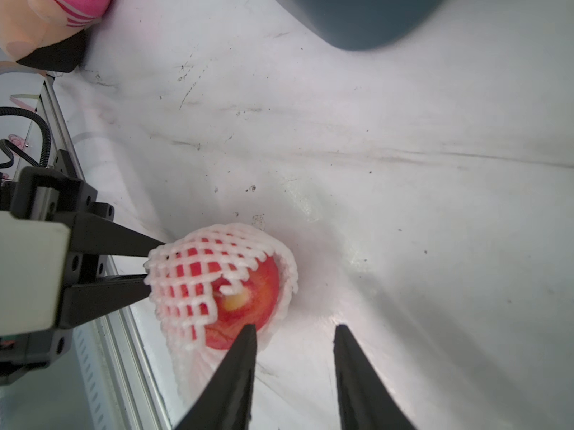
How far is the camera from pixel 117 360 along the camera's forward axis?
270mm

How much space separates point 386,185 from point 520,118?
0.195 feet

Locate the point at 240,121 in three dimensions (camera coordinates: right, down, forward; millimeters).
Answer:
(-36, -69, 188)

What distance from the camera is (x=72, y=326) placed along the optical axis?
0.422ft

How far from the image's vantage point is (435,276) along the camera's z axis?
0.378 feet

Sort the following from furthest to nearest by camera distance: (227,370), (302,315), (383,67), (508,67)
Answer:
(302,315) > (383,67) > (508,67) > (227,370)

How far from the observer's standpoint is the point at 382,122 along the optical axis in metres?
0.13

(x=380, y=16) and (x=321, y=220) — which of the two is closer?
(x=380, y=16)

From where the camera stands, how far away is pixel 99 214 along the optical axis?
6.79 inches

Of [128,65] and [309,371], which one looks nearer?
[309,371]

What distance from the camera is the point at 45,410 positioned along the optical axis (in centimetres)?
36.5

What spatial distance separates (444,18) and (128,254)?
0.696 feet

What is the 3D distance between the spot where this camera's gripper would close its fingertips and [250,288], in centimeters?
3.5

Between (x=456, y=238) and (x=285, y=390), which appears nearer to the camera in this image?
(x=456, y=238)

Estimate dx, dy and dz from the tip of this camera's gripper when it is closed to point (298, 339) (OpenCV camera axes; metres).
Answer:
(0.004, 0.025, 0.057)

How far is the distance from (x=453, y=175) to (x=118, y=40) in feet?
1.36

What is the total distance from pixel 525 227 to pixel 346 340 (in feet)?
0.29

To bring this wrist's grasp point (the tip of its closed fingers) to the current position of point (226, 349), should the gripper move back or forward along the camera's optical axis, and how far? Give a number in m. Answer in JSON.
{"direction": "forward", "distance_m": 0.021}

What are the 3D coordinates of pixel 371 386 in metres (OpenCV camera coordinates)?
(0.023, 0.044, 0.067)

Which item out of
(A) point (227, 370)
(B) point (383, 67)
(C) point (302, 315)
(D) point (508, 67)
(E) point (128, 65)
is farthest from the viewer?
(E) point (128, 65)

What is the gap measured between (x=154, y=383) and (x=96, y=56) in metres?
0.42

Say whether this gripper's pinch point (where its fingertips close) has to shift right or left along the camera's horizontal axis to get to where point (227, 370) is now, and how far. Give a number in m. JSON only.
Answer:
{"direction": "left", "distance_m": 0.022}

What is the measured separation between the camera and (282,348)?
160mm

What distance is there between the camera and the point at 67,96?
1.343 ft

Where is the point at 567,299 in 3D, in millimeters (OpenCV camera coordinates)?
(109, 31, 92)

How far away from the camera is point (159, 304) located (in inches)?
4.97

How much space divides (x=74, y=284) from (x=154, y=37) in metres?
0.26
